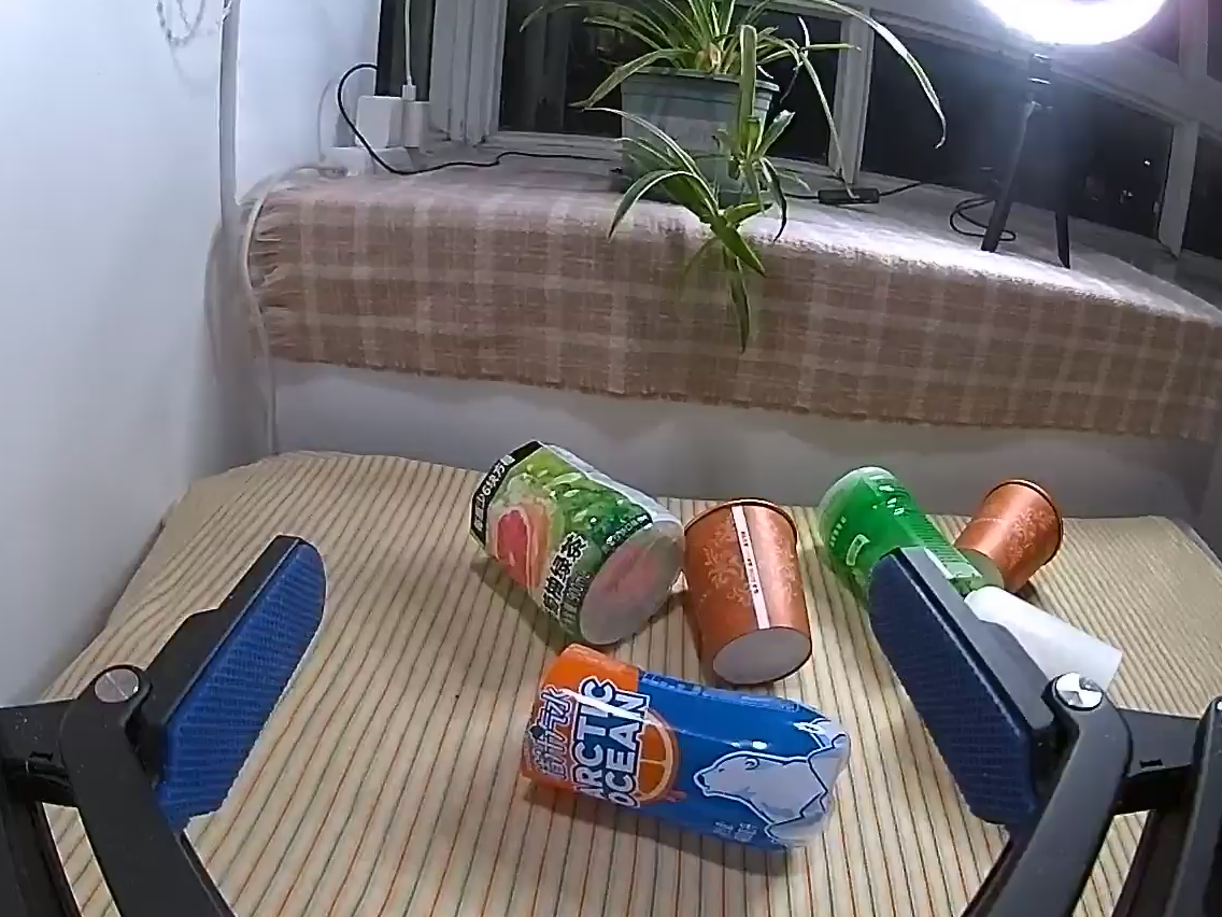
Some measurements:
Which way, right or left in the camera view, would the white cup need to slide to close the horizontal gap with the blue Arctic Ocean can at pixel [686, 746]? left
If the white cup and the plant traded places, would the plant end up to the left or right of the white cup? right
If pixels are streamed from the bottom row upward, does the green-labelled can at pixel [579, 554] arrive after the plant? no
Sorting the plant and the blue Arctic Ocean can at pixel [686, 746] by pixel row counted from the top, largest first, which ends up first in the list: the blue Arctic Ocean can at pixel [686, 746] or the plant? the blue Arctic Ocean can
